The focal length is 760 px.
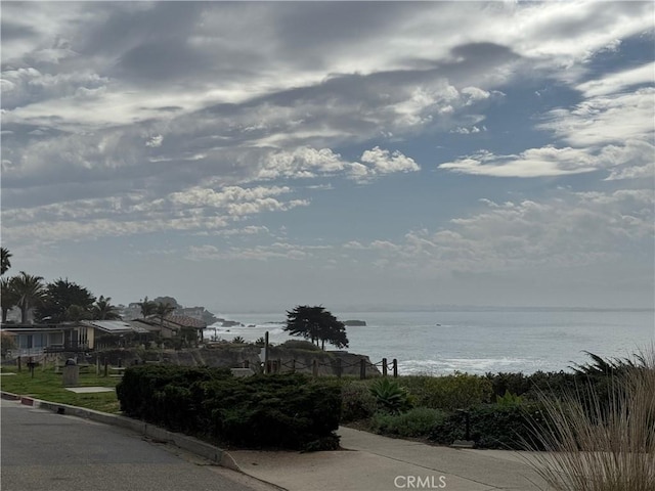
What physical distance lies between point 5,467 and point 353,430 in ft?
19.3

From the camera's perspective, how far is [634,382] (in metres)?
9.25

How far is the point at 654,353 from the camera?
11.6m

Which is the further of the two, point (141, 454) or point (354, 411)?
point (354, 411)

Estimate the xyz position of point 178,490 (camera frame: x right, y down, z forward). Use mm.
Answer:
(-1795, 2955, 9148)

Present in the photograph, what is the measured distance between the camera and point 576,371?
14508 millimetres

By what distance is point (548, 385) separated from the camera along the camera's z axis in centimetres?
1442

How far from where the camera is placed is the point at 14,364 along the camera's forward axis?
172 ft

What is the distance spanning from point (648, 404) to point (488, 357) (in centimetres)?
5193

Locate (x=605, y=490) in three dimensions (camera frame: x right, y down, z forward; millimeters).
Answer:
(1904, 1680, 5199)

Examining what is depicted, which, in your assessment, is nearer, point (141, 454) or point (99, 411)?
point (141, 454)

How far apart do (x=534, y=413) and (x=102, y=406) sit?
11.7 m

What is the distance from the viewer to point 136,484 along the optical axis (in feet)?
31.3

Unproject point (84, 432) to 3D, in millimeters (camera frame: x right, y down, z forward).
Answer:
(-4785, 3677, 14938)

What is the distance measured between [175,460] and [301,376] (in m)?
3.41

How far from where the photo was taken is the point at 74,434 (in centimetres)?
1450

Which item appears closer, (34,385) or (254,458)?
(254,458)

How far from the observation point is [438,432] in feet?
40.5

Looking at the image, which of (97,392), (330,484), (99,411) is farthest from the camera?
(97,392)

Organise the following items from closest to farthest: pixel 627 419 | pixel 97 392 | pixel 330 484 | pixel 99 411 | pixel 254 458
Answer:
pixel 627 419, pixel 330 484, pixel 254 458, pixel 99 411, pixel 97 392

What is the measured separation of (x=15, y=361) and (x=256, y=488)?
164 ft

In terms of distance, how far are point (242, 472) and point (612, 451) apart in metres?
6.18

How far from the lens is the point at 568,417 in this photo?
6.78m
